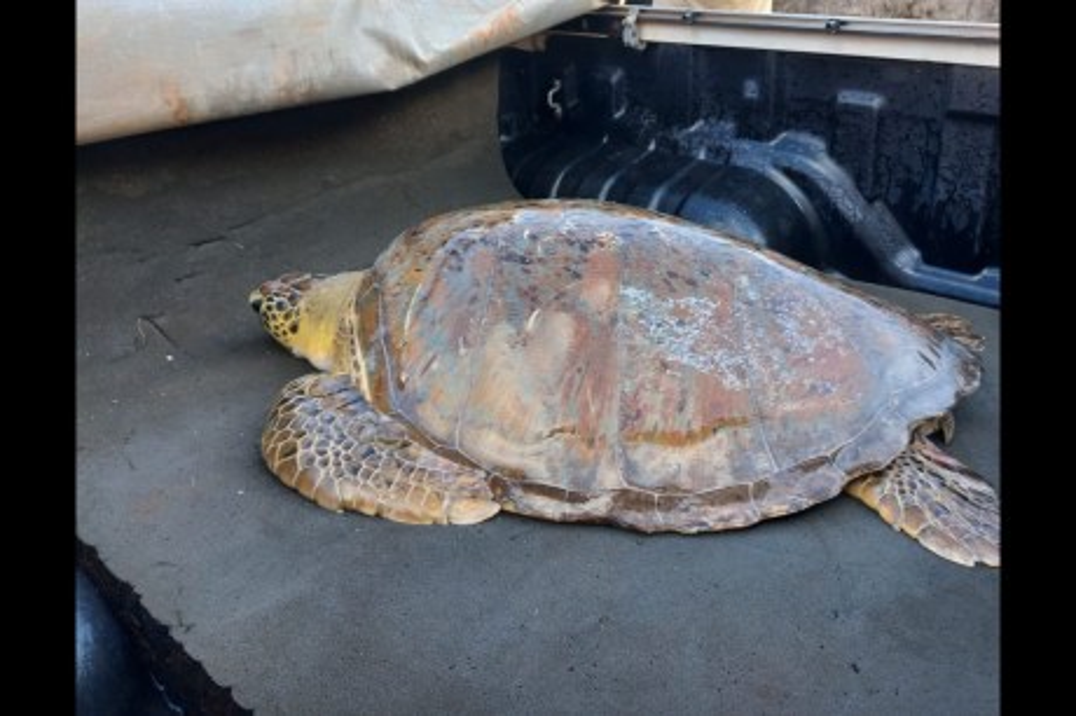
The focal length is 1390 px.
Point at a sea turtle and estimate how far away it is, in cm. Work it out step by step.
Location: (616, 384)
Edges: (265, 321), (946, 412)
Size in the image = sqrt((946 - 265)^2 + (412 - 321)^2) = 687 px
Actual size: about 103.0 cm
Distance = focal length * actual size / size in the image = 1390 * 103.0 / 687 = 208.4 cm
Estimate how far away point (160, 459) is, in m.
2.210
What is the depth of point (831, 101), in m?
2.686
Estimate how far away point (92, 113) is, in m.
2.353
